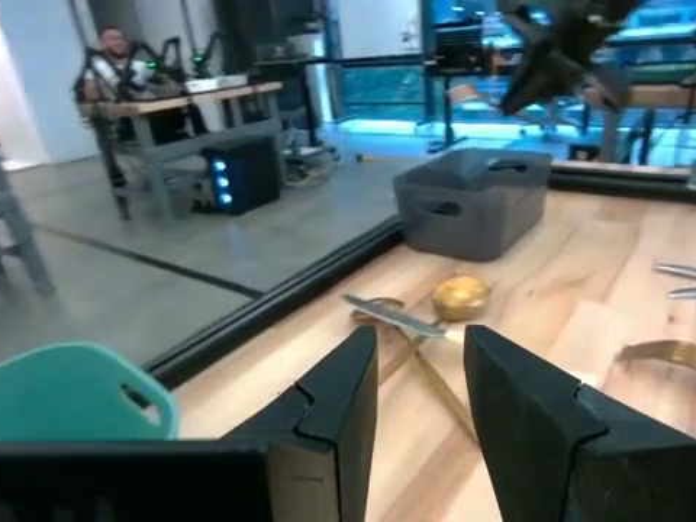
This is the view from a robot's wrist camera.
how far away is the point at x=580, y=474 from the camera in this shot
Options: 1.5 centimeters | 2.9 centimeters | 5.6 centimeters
5.6 centimeters
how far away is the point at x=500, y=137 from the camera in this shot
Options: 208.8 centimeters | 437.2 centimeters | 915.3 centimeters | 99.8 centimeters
437.2 centimeters
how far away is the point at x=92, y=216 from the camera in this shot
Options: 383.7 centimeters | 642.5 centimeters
383.7 centimeters
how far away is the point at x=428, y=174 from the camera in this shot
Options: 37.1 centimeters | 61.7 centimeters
61.7 centimeters
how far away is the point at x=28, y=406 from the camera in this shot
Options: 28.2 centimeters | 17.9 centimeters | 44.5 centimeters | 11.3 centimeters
28.2 centimeters
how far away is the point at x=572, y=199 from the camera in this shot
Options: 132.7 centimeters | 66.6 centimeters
66.6 centimeters
